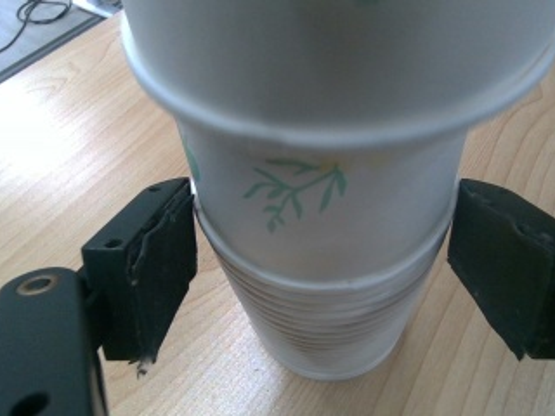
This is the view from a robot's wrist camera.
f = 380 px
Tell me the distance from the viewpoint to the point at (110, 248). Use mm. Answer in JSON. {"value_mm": 73}
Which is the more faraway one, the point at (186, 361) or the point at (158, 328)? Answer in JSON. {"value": "point at (186, 361)"}
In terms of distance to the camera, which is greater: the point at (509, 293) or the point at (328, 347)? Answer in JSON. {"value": "point at (328, 347)"}
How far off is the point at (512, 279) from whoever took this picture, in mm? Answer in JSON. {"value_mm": 77}
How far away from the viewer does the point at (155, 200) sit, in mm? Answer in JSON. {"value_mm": 90}
